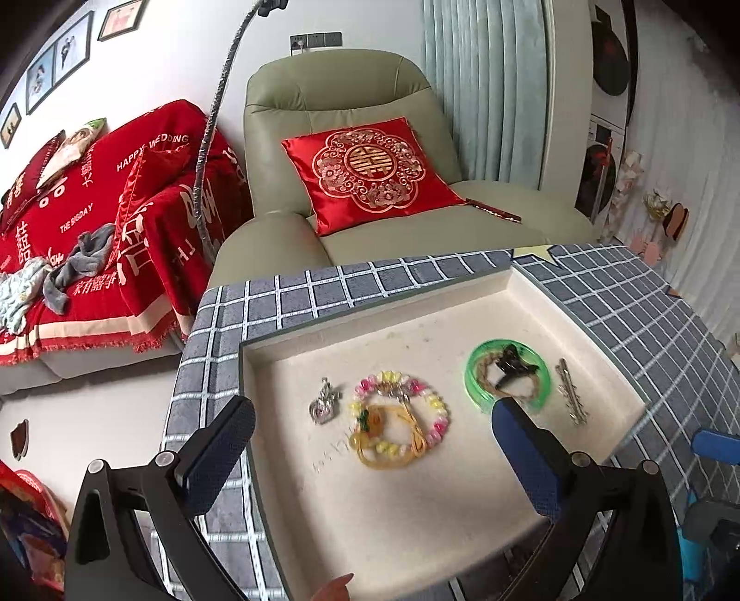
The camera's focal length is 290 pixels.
Q1. Give me the depth of pixel (617,326). Answer in a sentence.
A1. The camera is separated from pixel (617,326) by 256 mm.

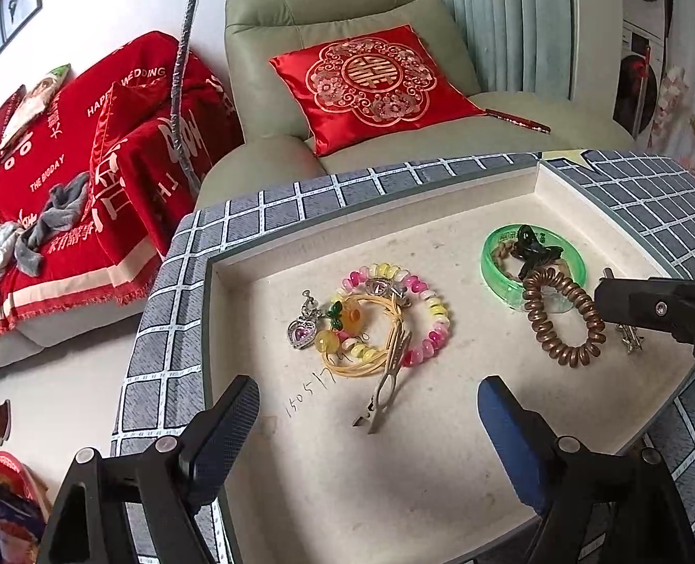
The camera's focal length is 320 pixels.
Q2. Give me the depth of pixel (526,168). Answer in a sentence.
A2. The camera is separated from pixel (526,168) by 234 mm.

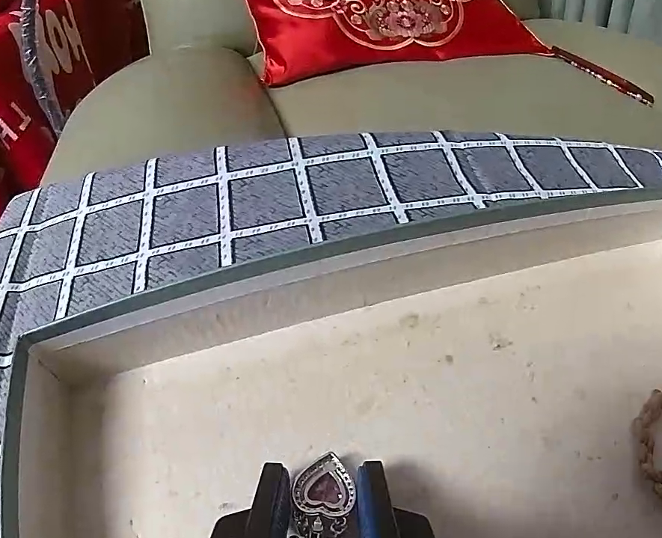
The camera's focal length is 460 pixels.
Q3. Give me the depth of pixel (290,305). Answer in a sentence.
A3. The camera is separated from pixel (290,305) by 156 mm.

